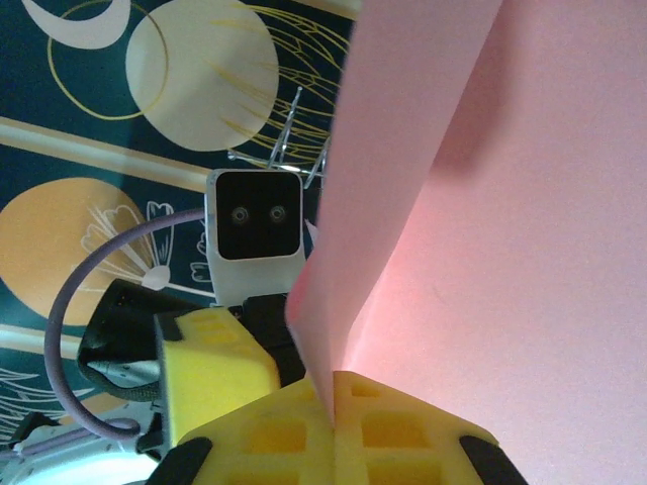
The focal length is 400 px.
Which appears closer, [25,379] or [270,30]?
[270,30]

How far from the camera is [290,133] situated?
0.703m

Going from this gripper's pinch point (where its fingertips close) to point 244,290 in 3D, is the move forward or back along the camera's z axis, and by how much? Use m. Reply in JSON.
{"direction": "forward", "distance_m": 0.100}

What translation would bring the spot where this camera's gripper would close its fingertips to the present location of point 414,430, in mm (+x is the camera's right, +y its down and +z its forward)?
(14, -2, -24)

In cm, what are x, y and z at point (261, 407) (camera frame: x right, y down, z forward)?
(-1.1, 3.0, 7.4)

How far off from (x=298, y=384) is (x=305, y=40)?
2.324 ft

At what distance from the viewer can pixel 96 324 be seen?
0.713 ft

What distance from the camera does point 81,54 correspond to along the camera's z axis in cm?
63.8

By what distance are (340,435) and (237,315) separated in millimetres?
129

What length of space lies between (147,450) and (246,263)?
184 millimetres

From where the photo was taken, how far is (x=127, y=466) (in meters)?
0.304

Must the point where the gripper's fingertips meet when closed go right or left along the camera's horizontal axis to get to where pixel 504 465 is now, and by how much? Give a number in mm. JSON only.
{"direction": "right", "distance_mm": 24}

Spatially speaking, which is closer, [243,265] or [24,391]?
[243,265]

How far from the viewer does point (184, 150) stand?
2.249 ft

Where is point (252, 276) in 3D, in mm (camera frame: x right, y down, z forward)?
(-34, 14, 194)

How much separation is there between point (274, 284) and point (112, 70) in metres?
0.633

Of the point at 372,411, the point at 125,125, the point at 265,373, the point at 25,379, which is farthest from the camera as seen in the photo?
the point at 25,379

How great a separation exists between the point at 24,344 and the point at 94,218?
264 mm

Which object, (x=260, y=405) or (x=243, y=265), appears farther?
(x=243, y=265)

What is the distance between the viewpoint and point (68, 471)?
318mm

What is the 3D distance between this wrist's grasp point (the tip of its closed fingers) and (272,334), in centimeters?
9.5

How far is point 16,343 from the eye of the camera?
0.705m

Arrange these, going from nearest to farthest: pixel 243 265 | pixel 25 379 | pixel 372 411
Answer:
pixel 372 411, pixel 243 265, pixel 25 379

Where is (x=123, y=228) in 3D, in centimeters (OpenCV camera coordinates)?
(-34.8, -3.1, 69.3)

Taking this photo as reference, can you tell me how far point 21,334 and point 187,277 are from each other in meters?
0.311

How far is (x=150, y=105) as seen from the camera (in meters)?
0.666

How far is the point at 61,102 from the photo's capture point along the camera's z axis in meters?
0.647
